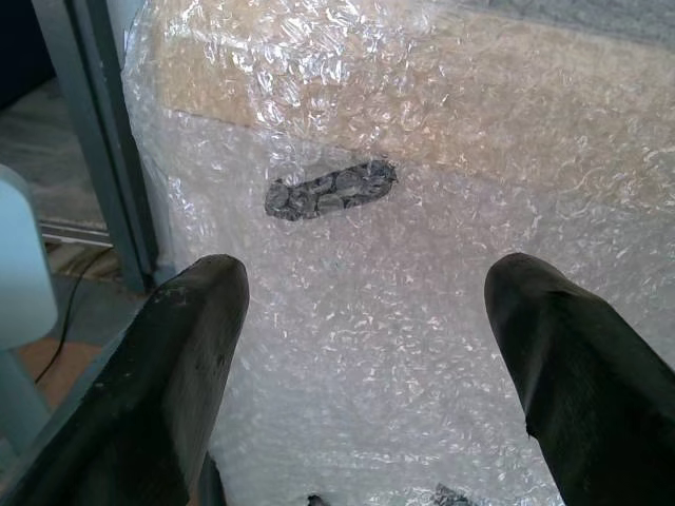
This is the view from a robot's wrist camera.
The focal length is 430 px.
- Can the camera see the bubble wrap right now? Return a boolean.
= true
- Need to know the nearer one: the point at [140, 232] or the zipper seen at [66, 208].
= can't see any zipper
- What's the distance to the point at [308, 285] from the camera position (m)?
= 0.192
